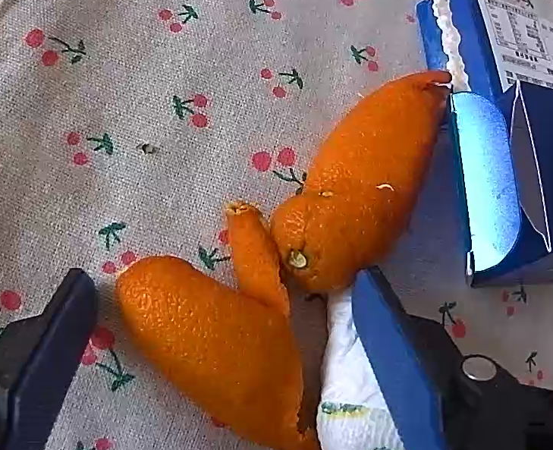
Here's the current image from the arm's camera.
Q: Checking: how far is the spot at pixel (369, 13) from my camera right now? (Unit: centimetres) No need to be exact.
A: Roughly 16 centimetres.
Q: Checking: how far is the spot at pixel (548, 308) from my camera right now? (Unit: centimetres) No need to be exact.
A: Roughly 17 centimetres.
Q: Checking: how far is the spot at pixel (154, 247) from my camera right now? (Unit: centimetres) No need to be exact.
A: Roughly 12 centimetres.
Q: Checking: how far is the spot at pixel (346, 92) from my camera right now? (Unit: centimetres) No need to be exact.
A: Roughly 15 centimetres.
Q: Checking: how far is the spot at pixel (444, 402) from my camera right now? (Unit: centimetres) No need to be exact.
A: Roughly 8 centimetres.
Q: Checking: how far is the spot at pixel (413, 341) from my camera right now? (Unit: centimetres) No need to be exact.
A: Roughly 9 centimetres.
